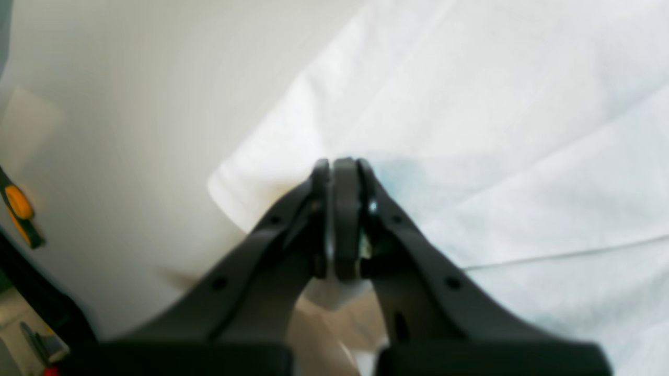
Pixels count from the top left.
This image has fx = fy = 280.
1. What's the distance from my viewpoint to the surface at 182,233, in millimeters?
193
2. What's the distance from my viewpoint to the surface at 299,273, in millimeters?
96
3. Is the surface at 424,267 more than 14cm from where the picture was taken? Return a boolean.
false
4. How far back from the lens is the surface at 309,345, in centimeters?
18.3
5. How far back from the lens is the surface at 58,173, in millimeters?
238
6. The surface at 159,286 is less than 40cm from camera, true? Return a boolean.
true
